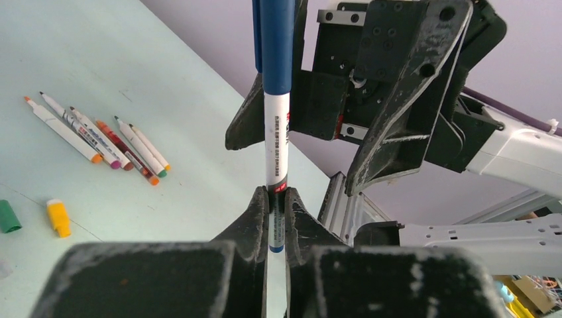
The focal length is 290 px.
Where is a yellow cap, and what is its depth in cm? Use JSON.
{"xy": [59, 218], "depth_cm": 28.4}
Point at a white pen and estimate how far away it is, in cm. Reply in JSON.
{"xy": [42, 112], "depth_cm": 33.7}
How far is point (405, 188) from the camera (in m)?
0.698
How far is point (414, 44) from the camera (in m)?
0.158
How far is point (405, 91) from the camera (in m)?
0.152
